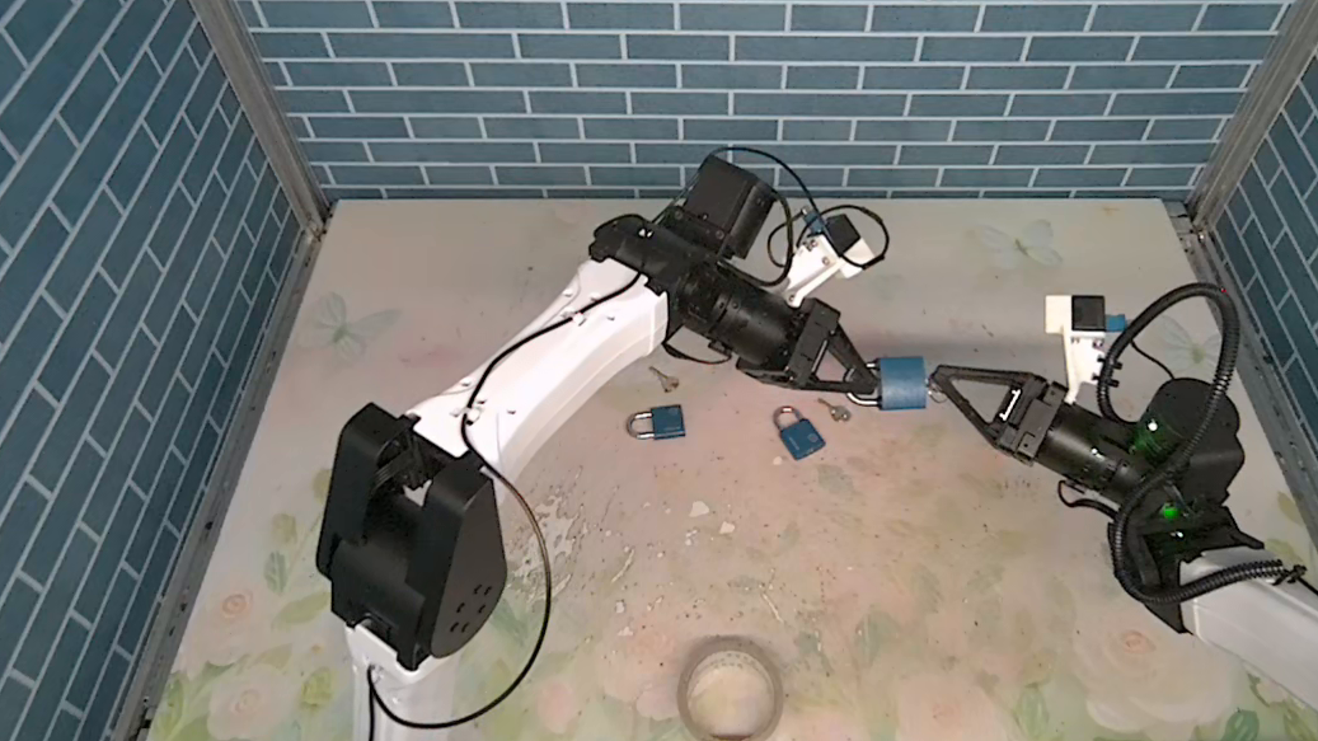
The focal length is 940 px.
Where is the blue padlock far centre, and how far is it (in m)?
(802, 439), 1.001 m
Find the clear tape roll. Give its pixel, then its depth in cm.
(731, 692), 84.8 cm
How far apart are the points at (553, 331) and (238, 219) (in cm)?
71.5
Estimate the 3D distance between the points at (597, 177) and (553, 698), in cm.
65.6
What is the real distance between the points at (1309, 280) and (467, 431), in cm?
98.1
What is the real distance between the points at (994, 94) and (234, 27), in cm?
87.8
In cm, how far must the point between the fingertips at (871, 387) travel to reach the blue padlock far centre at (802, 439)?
23.3
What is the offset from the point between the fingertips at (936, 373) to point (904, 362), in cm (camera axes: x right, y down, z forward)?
-2.8, -0.9, -0.4
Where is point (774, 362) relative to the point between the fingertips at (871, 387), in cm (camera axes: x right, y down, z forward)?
-8.4, -2.5, -5.7
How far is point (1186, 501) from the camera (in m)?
0.655
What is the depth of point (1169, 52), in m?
1.091
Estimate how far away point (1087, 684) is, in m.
0.855
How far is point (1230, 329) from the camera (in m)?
0.611
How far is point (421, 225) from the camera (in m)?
1.235
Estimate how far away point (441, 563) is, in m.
0.491
